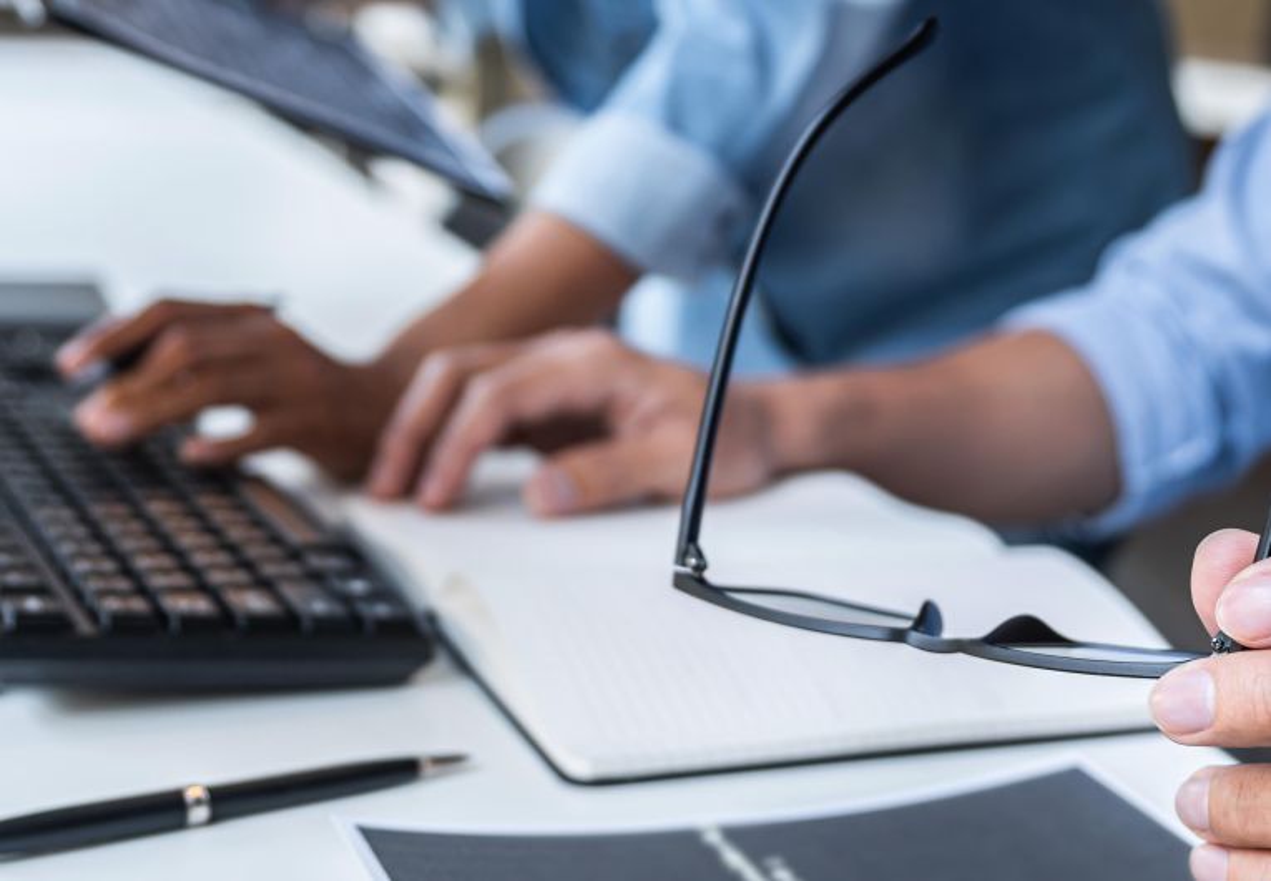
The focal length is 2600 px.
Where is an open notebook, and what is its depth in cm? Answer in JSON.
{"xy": [725, 665], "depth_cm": 69.7}
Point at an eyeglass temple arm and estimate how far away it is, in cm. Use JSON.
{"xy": [745, 293], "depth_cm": 60.7}
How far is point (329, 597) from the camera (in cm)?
71.1
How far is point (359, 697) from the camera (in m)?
0.70
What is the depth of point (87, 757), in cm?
65.4
